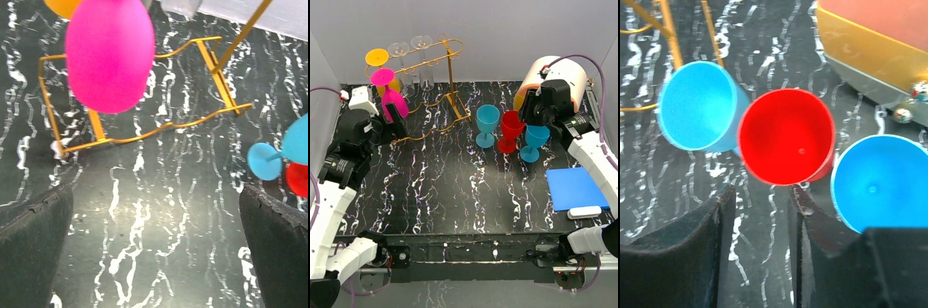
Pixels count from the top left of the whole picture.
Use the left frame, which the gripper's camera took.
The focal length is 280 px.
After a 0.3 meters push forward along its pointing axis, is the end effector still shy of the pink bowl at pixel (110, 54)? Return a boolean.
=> false
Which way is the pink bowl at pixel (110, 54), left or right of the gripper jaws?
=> Left.
